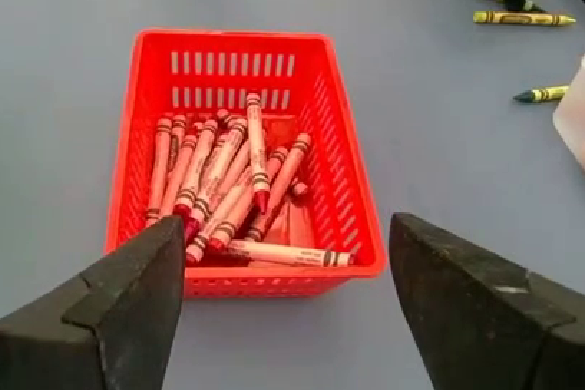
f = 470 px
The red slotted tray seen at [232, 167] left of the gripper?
yes
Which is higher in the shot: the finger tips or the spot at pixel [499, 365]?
In the shot, the finger tips appear higher than the spot at pixel [499, 365].
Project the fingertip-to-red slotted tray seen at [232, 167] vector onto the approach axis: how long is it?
The red slotted tray seen at [232, 167]: 14.2cm.
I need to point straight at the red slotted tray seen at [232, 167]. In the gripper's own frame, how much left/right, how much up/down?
You'd move 1.6cm left and 3.4cm down.
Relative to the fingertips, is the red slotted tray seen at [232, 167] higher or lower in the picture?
In the picture, the red slotted tray seen at [232, 167] appears higher than the fingertips.
